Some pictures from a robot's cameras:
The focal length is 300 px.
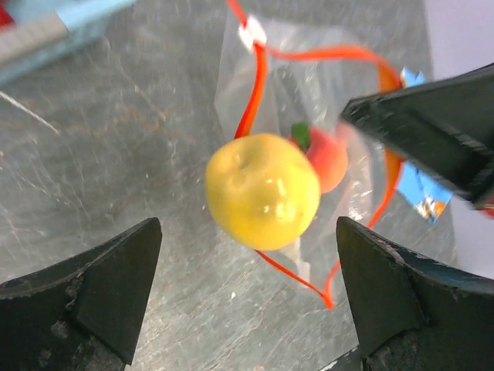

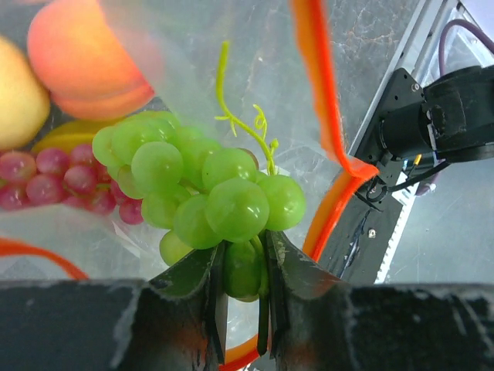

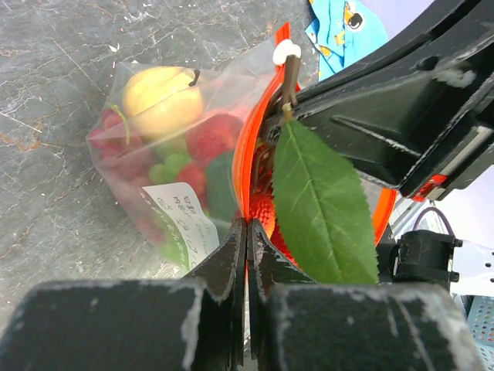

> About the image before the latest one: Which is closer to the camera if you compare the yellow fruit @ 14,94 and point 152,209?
Point 152,209.
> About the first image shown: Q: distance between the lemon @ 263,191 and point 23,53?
149 mm.
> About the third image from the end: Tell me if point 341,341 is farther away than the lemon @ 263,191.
Yes.
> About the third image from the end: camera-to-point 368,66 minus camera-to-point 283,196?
331 mm.
